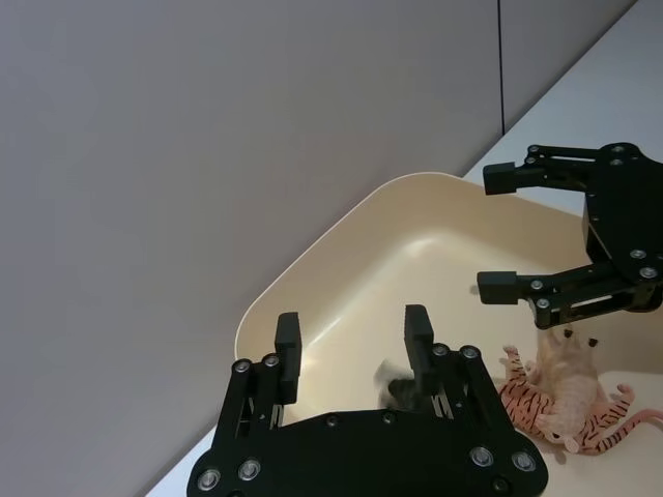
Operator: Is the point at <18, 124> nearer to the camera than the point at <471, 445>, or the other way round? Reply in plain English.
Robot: That's the point at <471, 445>.
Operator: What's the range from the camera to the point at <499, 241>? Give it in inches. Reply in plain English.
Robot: 14.6 in or so.
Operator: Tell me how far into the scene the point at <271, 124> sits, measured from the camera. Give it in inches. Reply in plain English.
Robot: Its depth is about 11.3 in.
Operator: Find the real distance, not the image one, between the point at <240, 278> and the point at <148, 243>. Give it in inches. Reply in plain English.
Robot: Roughly 3.3 in in a straight line.
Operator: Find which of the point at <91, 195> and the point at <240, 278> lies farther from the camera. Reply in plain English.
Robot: The point at <240, 278> is the farther one.
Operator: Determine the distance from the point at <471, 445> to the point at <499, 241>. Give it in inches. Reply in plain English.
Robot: I'd say 11.6 in.
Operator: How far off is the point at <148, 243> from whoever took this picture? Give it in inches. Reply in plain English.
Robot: Approximately 10.3 in.
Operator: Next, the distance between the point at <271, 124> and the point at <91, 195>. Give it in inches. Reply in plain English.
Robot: ~4.9 in
